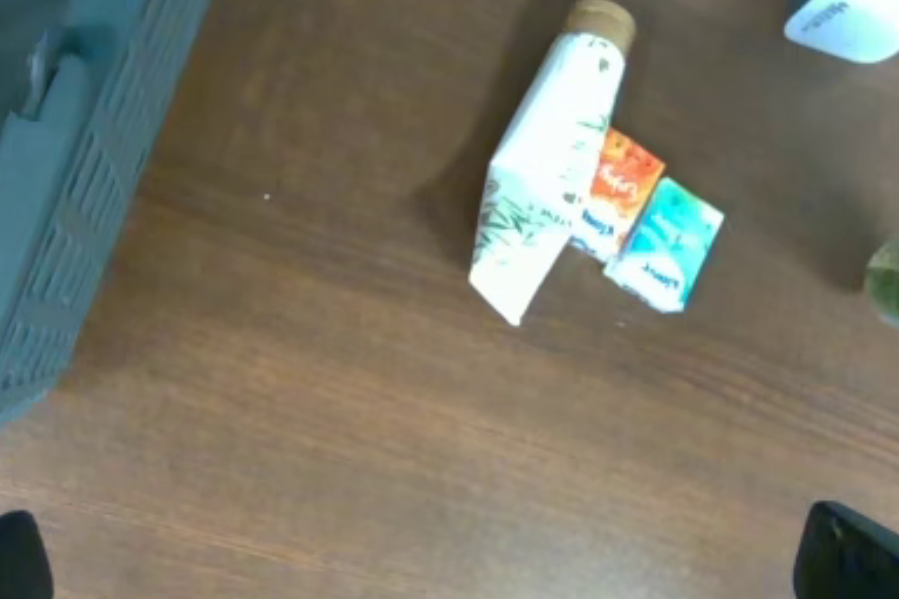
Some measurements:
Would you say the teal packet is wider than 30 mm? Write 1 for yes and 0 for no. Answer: 1
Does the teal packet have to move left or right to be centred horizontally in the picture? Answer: Left.
